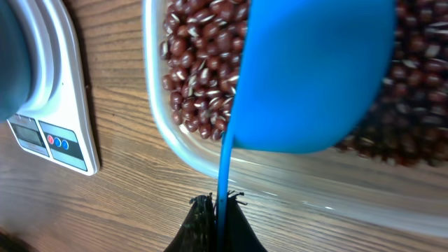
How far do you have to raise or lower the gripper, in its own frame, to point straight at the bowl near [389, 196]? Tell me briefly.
Shift 34 mm down.
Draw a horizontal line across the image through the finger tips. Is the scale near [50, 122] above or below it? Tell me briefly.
In the image, the scale near [50, 122] is above the finger tips.
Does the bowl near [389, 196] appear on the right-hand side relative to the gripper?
yes
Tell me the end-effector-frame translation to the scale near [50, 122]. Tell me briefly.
Go 198 mm left, 33 mm down and 163 mm forward.
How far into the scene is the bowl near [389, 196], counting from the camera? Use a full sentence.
From the viewpoint of this photo, the bowl near [389, 196] is 150 mm away.
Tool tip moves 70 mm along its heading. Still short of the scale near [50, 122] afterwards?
yes
